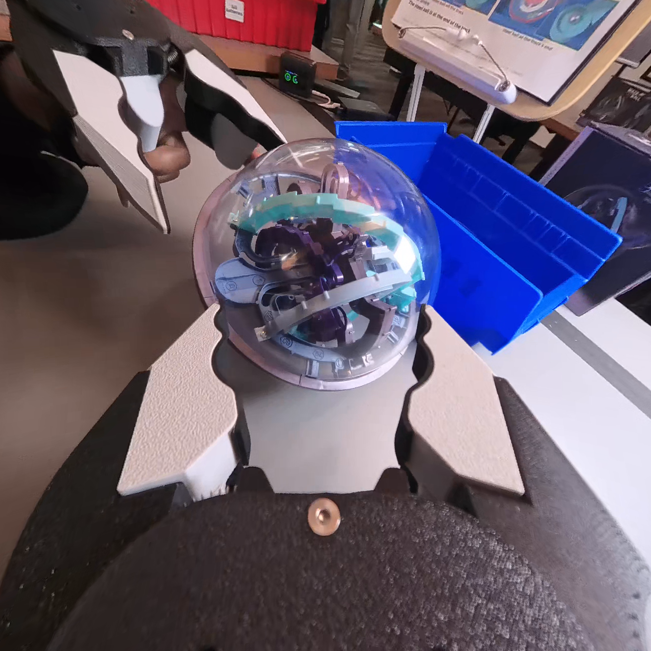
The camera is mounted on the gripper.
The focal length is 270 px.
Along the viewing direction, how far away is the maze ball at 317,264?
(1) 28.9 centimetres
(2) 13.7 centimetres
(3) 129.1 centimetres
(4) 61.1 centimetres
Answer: (2)
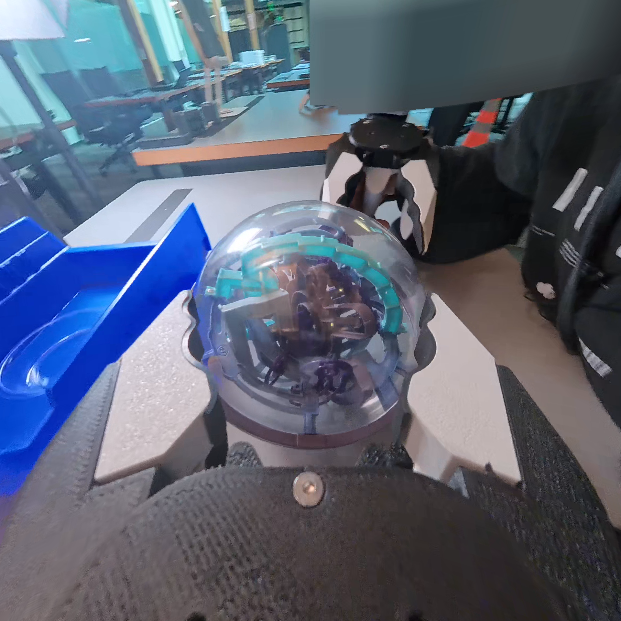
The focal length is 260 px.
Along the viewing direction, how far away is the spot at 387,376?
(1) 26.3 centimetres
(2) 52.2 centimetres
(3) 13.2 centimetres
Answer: (3)
